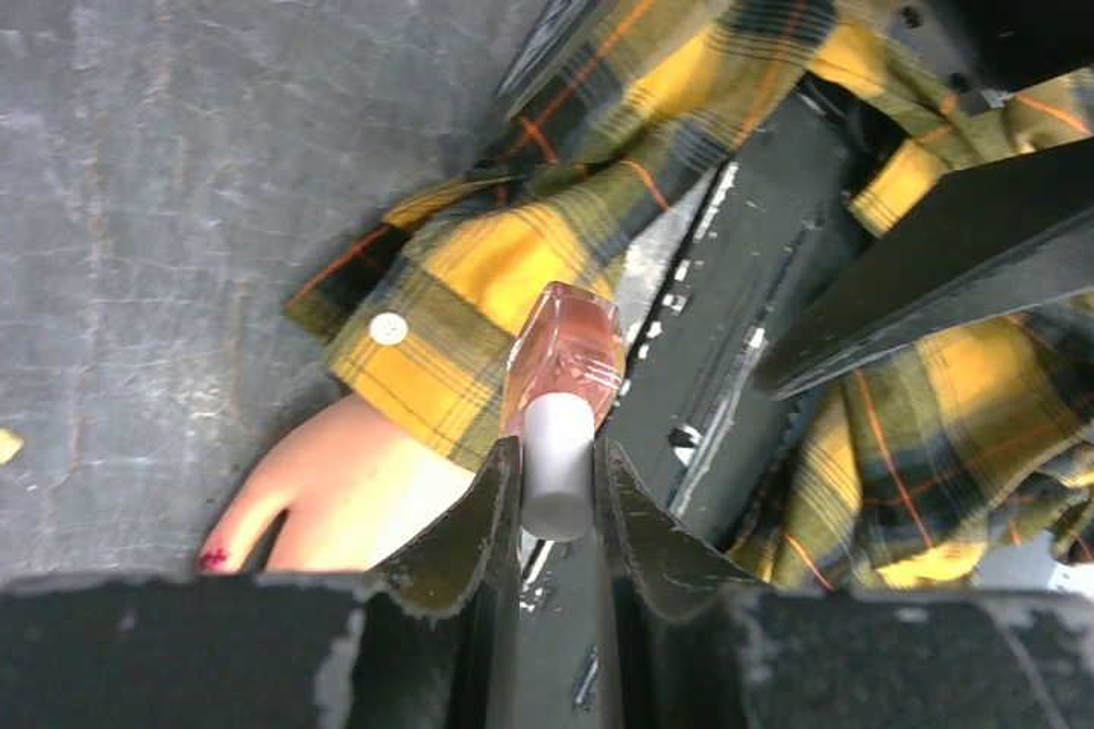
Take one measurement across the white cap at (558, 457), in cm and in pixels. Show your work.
Physical size ≈ 3.2 cm
Edges: (557, 540), (559, 392)
Size in the image = √((559 − 557)² + (540 − 392)²) = 148 px
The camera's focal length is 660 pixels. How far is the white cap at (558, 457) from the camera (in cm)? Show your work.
Depth = focal length × physical size ÷ size in the image = 660 × 3.2 ÷ 148 = 14.3 cm
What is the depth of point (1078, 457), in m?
0.356
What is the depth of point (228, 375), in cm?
26.3
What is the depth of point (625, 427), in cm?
34.5
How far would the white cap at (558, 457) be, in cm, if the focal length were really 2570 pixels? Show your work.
Depth = focal length × physical size ÷ size in the image = 2570 × 3.2 ÷ 148 = 55.6 cm
